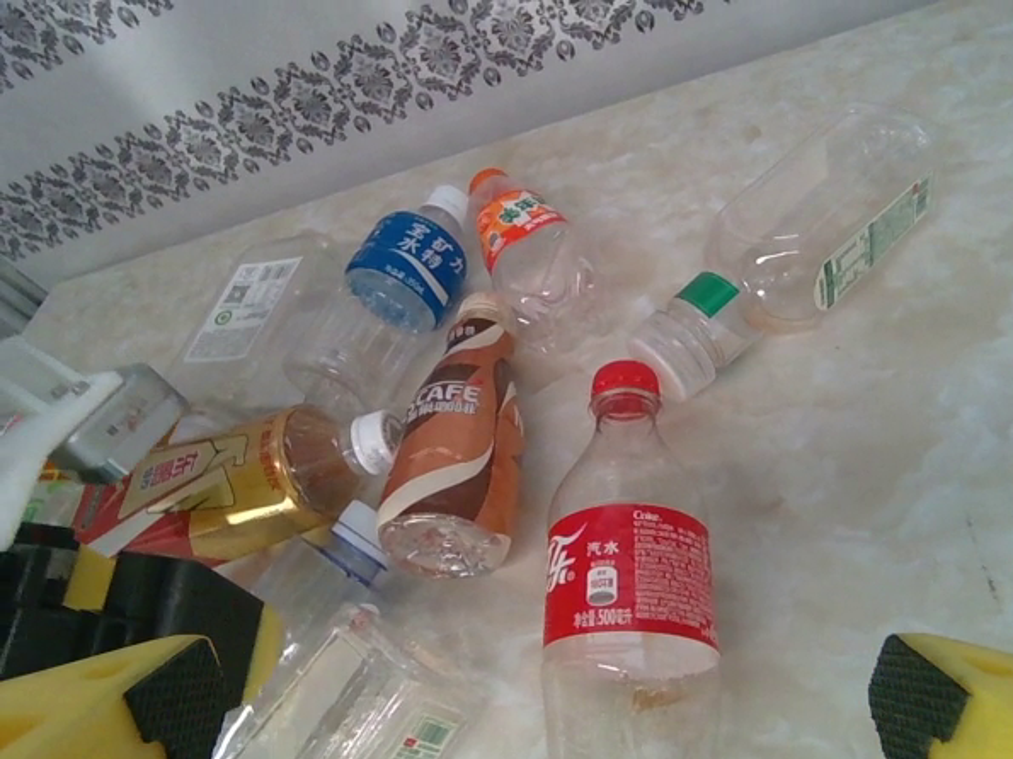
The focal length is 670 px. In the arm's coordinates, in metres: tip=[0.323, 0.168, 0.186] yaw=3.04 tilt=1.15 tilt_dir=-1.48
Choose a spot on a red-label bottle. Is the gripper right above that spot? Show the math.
Red-label bottle: pixel (629, 581)
Going straight down, the gripper lands: below the picture
Gap right in the picture: about -0.018 m
Gap up in the picture: about 0.062 m
Picture right, in the arm's axes = (cos(yaw), sin(yaw)) = (cos(3.04), sin(3.04)) = (-0.995, 0.101)
Picture up, in the arm's axes = (-sin(yaw), cos(yaw)) = (-0.101, -0.995)
Move = gap right * picture right + gap up * picture up = -0.018 * (-0.995, 0.101) + 0.062 * (-0.101, -0.995) = (0.012, -0.064) m
Target = tip + move = (0.323, 0.168) + (0.012, -0.064) = (0.335, 0.104) m
Length of the move = sqrt(0.012^2 + (-0.064)^2) = 0.065 m
Lined up (within 0.02 m)? 0.065 >= 0.02, so no
